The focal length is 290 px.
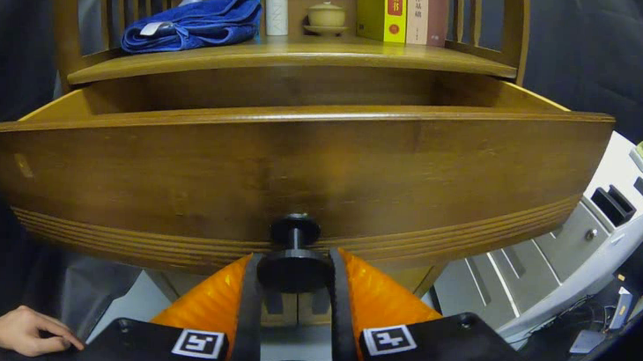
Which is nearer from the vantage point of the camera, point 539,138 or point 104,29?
point 539,138

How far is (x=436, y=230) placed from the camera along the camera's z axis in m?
0.201

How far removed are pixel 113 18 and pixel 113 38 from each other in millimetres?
39

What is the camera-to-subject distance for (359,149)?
5.99 inches

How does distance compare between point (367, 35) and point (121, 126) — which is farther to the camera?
point (367, 35)

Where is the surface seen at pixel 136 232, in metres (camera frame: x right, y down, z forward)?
(-0.130, 0.047, 0.174)

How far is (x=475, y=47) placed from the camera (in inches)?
14.25

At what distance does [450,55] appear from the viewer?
329 millimetres

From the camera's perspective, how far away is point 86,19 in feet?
2.020

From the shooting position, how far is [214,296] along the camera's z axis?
0.103 metres

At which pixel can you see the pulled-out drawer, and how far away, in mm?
[288,168], 154 mm

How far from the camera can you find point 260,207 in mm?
167

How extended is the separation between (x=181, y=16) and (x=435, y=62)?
0.353m

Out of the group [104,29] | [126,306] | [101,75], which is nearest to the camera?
[101,75]

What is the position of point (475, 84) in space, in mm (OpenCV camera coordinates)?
(224, -147, 349)

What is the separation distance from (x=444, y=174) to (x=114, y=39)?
492 mm

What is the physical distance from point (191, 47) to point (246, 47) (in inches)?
3.34

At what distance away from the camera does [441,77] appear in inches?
16.85
